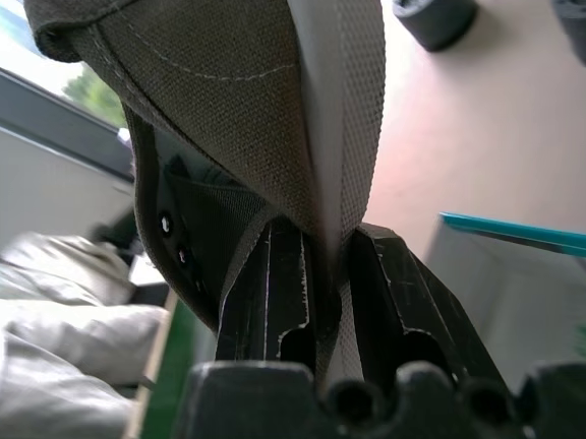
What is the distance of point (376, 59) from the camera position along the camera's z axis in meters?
0.06

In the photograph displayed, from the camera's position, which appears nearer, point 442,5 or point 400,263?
point 400,263

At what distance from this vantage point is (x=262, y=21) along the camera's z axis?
6.6 cm

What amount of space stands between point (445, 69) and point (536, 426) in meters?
0.41

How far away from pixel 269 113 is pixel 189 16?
0.02m

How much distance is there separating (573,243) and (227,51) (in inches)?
6.42

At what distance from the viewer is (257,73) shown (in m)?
0.07

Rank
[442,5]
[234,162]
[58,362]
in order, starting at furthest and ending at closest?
1. [58,362]
2. [442,5]
3. [234,162]

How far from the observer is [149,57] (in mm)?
71

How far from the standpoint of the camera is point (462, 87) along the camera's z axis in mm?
377

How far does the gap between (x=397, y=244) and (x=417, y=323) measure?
0.055 ft

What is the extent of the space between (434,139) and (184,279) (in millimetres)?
309

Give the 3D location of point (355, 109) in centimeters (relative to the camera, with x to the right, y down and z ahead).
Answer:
(1.0, -1.8, 6.4)

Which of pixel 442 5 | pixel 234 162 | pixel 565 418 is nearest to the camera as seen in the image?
pixel 565 418

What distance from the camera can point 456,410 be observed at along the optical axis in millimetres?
54

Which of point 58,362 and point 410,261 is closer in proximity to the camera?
point 410,261

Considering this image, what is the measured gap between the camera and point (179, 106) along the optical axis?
0.07 metres

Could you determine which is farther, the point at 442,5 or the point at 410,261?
the point at 442,5

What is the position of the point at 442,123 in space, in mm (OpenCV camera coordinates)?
(141, -91, 378)

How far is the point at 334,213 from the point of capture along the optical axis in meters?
0.07

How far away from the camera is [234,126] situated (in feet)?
0.23

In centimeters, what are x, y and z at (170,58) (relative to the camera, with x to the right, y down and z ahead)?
(-2.1, -2.8, 7.0)
